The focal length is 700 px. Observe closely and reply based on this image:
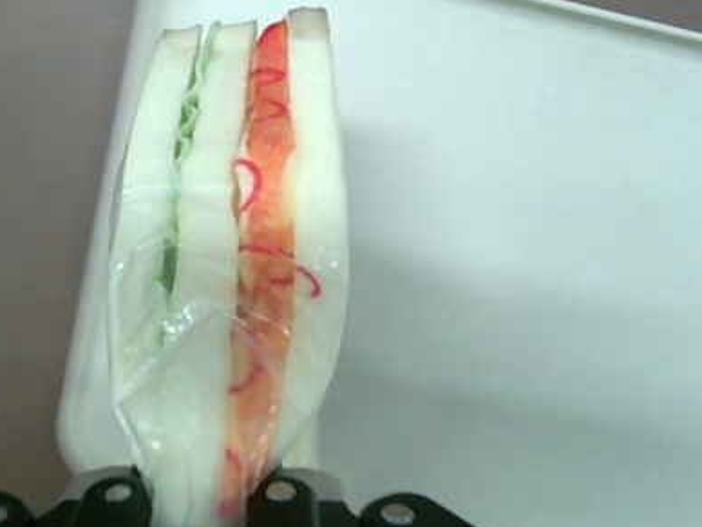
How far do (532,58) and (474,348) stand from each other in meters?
0.133

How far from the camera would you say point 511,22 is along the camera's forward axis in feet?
1.008

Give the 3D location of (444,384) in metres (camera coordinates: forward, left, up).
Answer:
(0.338, -0.042, -0.056)

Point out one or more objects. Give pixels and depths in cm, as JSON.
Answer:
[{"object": "sandwich", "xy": [230, 314], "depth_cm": 14.1}]

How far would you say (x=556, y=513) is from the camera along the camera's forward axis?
1.166ft

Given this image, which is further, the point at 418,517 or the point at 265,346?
the point at 265,346

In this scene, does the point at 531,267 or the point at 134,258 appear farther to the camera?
the point at 531,267

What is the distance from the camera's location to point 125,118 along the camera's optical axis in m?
0.304

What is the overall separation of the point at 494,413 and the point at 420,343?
49 millimetres

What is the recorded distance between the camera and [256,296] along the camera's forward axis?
142 mm

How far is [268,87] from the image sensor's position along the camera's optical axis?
17.9 cm

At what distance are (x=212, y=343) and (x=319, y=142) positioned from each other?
0.179 ft

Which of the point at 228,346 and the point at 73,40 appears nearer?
the point at 228,346

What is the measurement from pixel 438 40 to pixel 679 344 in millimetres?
178

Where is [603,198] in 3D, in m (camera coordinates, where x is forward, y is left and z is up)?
(0.326, -0.112, 0.030)

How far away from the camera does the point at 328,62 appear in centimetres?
18.4

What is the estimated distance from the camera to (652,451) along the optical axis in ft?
1.156

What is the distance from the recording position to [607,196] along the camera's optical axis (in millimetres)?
326
